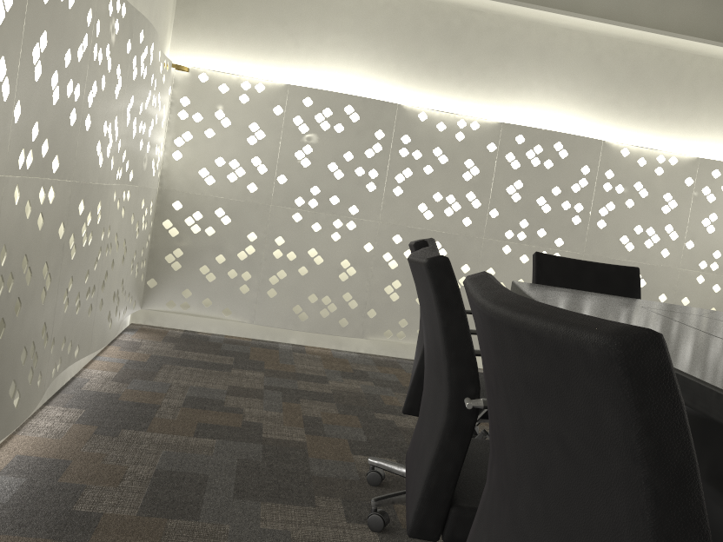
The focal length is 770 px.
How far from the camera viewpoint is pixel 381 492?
7.43 feet

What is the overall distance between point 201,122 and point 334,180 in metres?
0.77

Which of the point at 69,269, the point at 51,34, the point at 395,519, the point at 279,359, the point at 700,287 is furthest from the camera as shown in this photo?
the point at 700,287

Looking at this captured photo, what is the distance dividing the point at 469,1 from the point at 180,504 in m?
3.18

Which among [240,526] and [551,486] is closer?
[551,486]

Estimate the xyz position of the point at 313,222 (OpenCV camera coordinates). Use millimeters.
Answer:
(-262, -263, 4195)

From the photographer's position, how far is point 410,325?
4.31 meters

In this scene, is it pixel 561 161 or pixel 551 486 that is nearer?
pixel 551 486

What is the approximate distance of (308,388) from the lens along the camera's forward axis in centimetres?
339

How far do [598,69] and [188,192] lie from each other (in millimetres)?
2434

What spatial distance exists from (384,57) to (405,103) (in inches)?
11.0

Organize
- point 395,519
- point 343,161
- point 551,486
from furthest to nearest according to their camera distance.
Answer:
1. point 343,161
2. point 395,519
3. point 551,486

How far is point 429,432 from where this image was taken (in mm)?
1274

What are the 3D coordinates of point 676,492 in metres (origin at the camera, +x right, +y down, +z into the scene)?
(0.21, 0.15, 0.52)

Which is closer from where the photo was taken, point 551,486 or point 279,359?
point 551,486

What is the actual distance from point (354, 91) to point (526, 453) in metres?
3.76

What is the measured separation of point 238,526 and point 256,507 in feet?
0.44

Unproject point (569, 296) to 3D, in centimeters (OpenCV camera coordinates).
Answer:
(59, 7, 216)

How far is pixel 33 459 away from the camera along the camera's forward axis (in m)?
2.12

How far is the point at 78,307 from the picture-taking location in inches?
106

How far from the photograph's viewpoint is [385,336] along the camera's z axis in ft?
14.5

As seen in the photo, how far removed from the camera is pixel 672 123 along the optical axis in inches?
178

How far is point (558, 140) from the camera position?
14.0 feet
